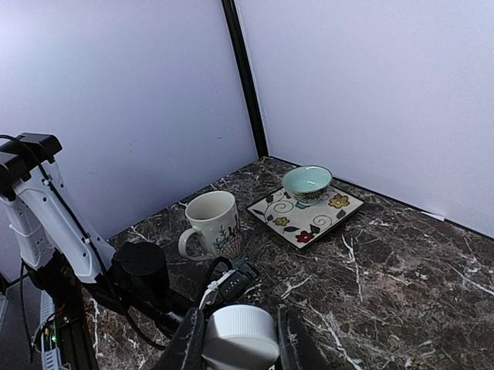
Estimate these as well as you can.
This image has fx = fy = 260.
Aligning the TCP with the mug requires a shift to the left.
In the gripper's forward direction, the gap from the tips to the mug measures 30.6 cm.
